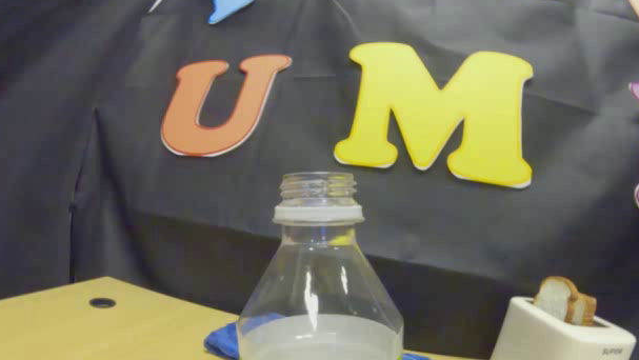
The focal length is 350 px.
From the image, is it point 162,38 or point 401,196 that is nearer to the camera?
point 401,196

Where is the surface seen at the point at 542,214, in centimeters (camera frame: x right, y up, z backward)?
(38.2, -4.3, -48.7)

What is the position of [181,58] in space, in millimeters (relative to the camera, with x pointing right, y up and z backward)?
(-399, 435, -887)

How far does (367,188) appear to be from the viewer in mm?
607

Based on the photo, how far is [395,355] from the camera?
0.321ft

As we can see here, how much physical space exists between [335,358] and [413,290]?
0.50m

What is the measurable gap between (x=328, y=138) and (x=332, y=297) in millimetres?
576

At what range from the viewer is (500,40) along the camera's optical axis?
599 mm

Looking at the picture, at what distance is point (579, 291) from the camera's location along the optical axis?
0.43 m

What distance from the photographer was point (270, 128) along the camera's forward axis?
713mm

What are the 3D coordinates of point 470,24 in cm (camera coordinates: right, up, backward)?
(32.2, 42.5, -63.4)

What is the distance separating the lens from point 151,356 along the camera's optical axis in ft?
1.18

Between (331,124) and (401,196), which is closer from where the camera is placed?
(401,196)

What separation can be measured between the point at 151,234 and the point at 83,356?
46.7cm

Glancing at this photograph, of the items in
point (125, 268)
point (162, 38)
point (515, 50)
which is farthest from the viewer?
point (162, 38)

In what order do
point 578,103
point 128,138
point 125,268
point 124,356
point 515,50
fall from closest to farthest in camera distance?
point 124,356
point 578,103
point 515,50
point 125,268
point 128,138

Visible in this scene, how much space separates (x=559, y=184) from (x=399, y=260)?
33.4 cm

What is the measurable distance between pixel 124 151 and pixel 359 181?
668 millimetres

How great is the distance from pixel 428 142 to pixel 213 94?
0.53 m

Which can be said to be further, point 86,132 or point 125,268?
point 86,132

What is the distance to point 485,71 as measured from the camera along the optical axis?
58.8cm

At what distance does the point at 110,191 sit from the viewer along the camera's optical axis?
2.769ft

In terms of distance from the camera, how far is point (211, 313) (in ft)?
1.96
